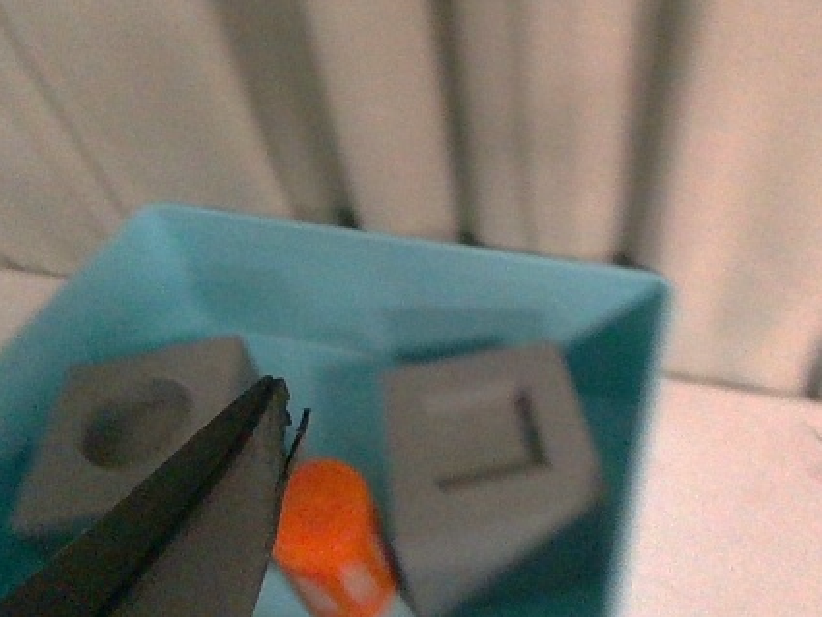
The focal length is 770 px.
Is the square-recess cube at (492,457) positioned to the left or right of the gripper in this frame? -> left
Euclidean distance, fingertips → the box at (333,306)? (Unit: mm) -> approx. 374 mm
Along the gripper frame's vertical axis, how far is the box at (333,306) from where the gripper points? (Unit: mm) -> down: 208 mm
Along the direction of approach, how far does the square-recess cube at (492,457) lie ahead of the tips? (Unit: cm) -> approx. 15.9 cm
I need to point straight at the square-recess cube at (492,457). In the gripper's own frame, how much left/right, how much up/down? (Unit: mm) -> left: 15 mm / down: 189 mm
